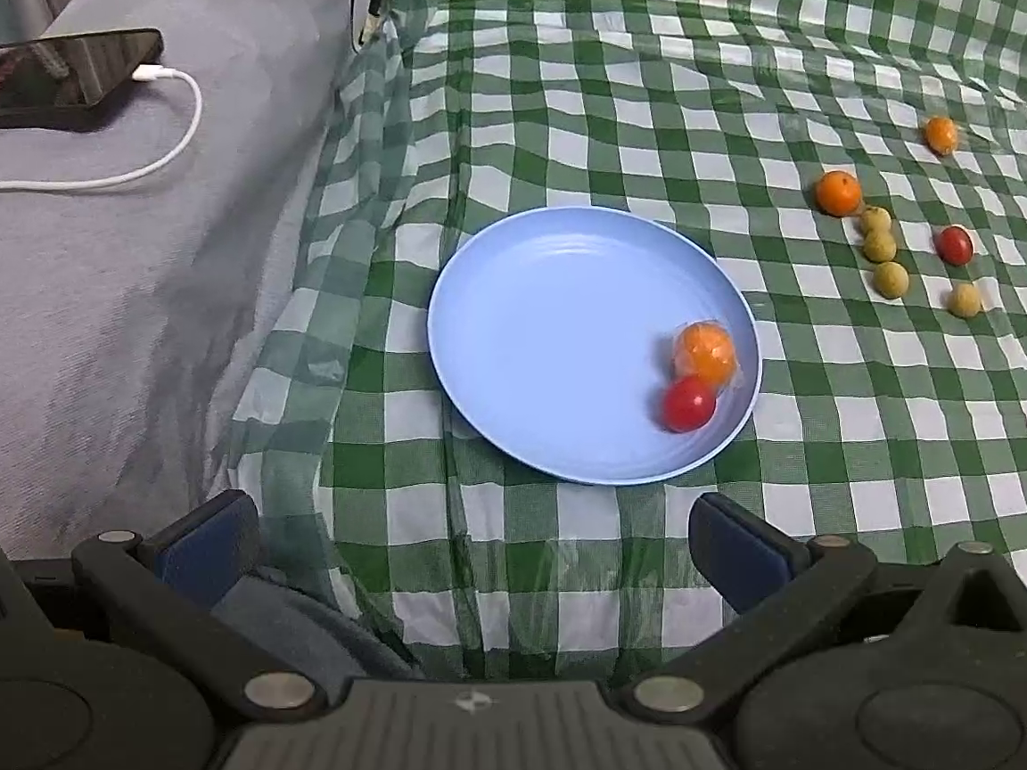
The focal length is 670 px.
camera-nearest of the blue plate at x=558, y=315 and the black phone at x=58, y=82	The black phone.
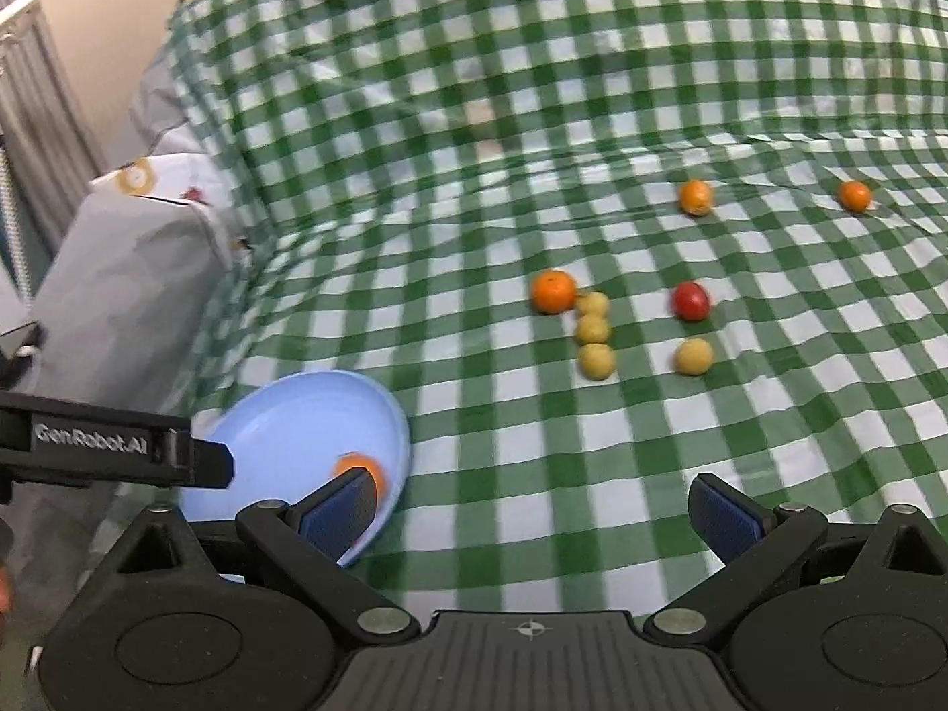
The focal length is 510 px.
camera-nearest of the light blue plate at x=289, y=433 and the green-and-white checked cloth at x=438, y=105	The light blue plate.
